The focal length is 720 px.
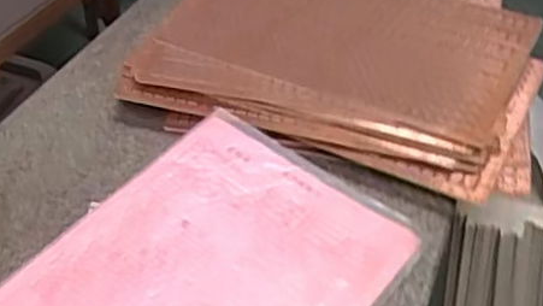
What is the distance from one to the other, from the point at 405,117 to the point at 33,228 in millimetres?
325

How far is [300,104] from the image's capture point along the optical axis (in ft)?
2.135

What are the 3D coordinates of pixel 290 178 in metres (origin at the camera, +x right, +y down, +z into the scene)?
(0.016, 0.021, 0.602)

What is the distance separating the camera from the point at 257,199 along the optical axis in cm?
58.4

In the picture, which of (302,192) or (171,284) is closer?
(171,284)

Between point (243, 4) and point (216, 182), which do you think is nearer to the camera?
point (216, 182)

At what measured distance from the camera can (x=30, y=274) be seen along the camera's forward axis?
513 mm

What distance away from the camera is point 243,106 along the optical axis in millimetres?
648

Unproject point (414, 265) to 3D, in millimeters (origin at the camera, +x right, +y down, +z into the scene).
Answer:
(106, 84, 550)

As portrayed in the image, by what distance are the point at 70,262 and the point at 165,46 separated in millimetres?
272

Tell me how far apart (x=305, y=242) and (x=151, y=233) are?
0.118 metres

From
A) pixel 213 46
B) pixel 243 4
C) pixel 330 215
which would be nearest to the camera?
pixel 330 215

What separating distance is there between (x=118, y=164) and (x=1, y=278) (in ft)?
0.509

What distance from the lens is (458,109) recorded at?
0.641 m

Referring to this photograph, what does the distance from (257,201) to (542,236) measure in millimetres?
434

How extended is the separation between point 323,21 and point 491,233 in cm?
32.7

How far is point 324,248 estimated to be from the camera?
0.558m

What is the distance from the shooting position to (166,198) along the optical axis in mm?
574

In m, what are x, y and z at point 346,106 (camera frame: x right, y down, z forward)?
(0.066, -0.041, 0.645)

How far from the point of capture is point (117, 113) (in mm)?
676

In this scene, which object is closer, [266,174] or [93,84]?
[266,174]

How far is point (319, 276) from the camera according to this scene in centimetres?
53.4

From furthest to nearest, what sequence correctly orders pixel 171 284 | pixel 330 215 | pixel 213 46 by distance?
pixel 213 46
pixel 330 215
pixel 171 284
